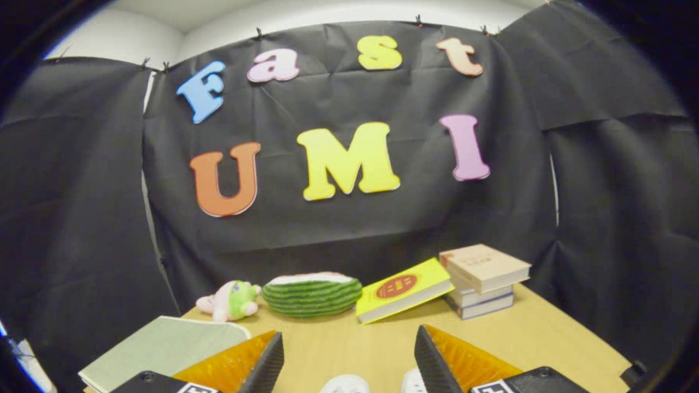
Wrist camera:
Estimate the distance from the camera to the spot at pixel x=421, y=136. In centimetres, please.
96.7
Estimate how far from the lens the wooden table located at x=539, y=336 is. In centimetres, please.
33.1
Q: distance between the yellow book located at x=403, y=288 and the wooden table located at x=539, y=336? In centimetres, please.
40.5
